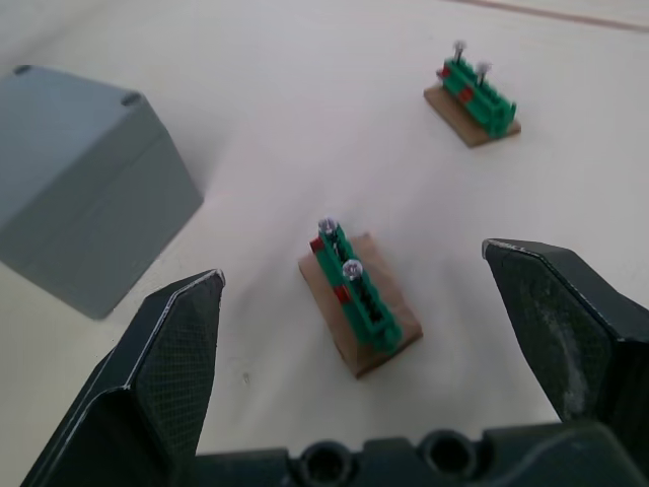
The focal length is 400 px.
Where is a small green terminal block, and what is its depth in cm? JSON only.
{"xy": [375, 327], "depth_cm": 11.6}
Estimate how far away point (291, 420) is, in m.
0.121
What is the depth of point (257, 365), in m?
0.132
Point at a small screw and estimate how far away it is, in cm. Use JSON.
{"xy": [352, 268], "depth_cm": 12.3}
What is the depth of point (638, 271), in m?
0.137
